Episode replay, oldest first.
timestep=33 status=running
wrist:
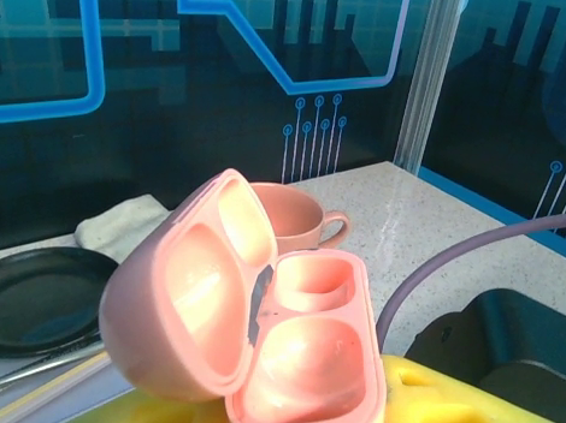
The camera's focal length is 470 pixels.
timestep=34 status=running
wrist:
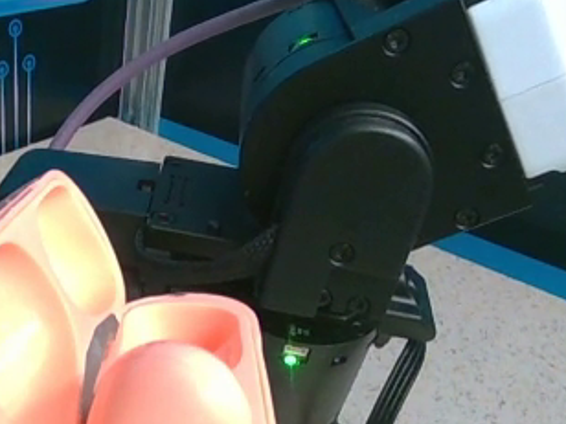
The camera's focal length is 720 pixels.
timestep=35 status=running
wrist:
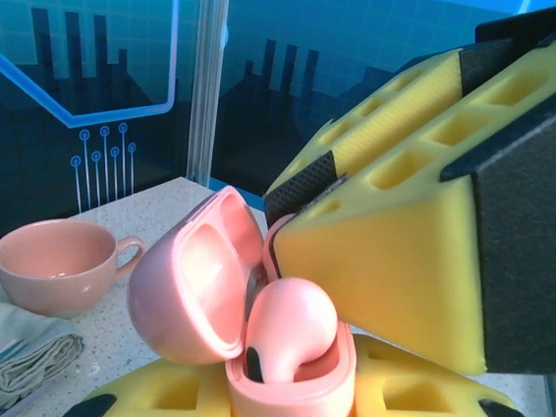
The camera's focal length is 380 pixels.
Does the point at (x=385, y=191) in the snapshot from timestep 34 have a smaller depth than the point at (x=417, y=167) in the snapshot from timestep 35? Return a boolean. False
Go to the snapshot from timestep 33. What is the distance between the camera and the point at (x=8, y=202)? 513 mm.
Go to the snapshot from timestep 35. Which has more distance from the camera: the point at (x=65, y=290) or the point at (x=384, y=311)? The point at (x=65, y=290).
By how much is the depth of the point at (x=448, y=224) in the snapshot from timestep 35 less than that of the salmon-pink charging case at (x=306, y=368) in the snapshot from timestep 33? 22 mm.
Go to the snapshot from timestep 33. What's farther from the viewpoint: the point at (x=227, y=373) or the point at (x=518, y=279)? The point at (x=518, y=279).
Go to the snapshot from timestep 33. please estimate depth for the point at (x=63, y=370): 382 mm.
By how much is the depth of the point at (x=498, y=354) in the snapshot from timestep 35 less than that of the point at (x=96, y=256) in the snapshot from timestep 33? 430 mm.
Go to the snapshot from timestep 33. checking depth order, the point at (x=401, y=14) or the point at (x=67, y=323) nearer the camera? The point at (x=67, y=323).
